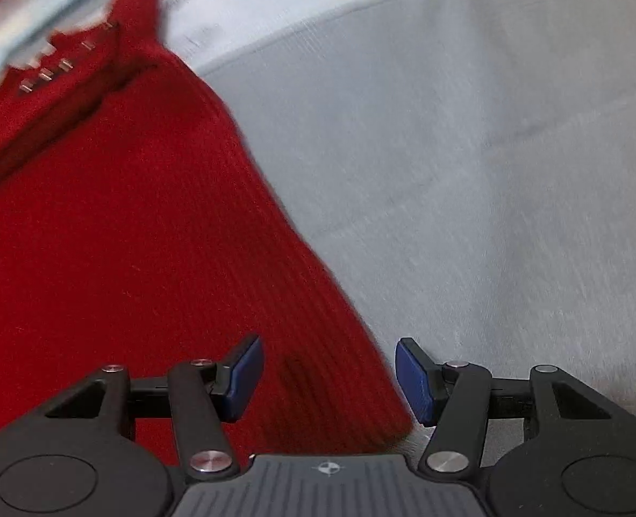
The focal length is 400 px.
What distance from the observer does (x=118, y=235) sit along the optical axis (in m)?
0.253

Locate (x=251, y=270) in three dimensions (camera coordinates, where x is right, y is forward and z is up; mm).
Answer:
(-37, 224, -7)

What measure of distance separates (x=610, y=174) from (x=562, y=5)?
199mm

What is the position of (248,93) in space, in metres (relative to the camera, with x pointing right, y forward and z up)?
(-0.055, 0.288, 0.127)

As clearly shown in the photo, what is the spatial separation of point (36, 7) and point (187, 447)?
0.885 metres

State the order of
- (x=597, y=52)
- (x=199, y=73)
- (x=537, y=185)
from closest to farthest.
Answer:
(x=537, y=185), (x=597, y=52), (x=199, y=73)

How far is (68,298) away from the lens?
9.56 inches

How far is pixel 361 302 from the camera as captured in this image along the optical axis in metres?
0.205

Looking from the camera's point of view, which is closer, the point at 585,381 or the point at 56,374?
the point at 585,381

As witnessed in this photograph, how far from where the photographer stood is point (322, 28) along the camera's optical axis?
0.304 metres

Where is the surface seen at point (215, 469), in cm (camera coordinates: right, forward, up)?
(-1.6, 5.6, -3.4)

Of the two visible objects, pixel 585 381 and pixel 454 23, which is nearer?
pixel 585 381

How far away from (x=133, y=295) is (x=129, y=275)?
1.5cm

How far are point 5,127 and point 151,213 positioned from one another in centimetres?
26.0

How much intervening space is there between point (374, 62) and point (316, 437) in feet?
0.835

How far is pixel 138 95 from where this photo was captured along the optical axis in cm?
29.8

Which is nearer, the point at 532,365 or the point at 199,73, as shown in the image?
the point at 532,365

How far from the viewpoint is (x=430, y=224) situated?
21.3 cm

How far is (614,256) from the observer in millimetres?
180

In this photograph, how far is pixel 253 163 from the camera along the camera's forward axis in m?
0.257

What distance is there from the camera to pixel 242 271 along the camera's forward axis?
8.85 inches

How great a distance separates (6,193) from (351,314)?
0.352 metres

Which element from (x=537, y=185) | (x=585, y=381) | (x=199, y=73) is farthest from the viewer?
(x=199, y=73)
